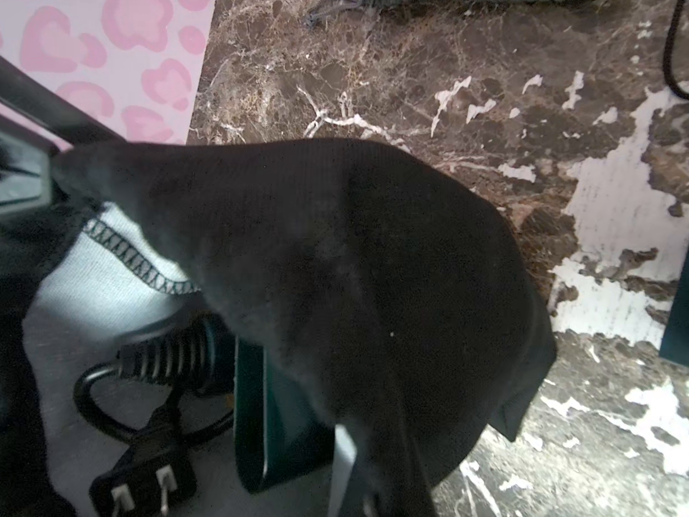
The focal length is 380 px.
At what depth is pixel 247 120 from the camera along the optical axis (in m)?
0.407

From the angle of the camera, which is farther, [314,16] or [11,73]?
[314,16]

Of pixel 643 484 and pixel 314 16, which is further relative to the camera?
pixel 314 16

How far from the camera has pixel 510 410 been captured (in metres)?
0.208

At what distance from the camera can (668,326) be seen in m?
0.145

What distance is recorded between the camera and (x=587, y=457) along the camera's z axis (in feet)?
0.632

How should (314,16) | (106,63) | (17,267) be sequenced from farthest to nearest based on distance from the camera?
1. (106,63)
2. (314,16)
3. (17,267)

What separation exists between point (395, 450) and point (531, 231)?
0.178 m

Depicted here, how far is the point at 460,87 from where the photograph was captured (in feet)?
0.799

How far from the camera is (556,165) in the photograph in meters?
0.203

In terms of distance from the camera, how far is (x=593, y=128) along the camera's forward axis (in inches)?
7.51

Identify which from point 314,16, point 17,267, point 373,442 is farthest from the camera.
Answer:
point 314,16

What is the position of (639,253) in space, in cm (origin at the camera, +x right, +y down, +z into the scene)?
(14.9, -0.2, 17.7)

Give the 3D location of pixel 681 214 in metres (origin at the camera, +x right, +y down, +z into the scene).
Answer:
(0.163, -0.019, 0.166)

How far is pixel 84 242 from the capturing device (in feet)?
0.406

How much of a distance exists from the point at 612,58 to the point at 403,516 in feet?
0.748

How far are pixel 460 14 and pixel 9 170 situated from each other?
257mm

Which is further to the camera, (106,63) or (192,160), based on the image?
(106,63)

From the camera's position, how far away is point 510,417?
0.209m

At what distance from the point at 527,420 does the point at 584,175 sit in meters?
0.133

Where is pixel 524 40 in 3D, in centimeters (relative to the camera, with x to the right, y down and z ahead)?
(11.2, -12.5, 21.6)

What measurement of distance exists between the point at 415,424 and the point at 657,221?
0.541 ft

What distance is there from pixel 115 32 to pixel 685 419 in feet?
2.065
